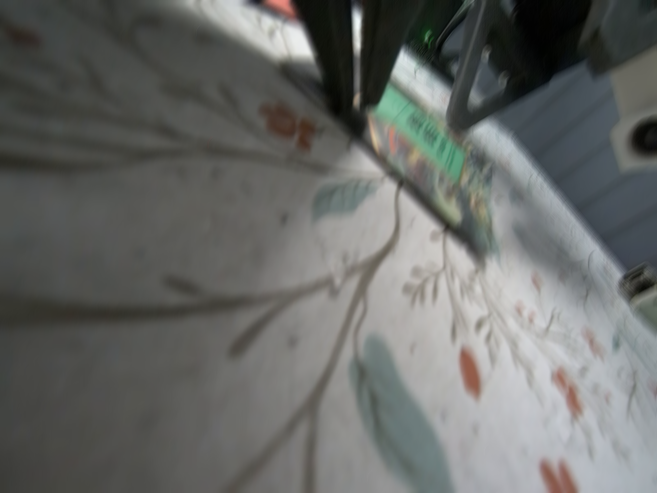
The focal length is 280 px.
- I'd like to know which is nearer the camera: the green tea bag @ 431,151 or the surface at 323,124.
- The surface at 323,124 is nearer the lens.
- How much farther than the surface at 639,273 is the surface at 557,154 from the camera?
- 20.5 cm more distance.
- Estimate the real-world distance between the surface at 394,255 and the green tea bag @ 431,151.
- approx 6.2 cm
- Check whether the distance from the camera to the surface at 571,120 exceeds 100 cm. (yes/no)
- No
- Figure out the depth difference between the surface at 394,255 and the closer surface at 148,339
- Roughly 3.3 cm farther from the camera.
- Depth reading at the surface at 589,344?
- Roughly 10.6 cm from the viewpoint.
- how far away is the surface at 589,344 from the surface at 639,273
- Approximately 21.4 cm.
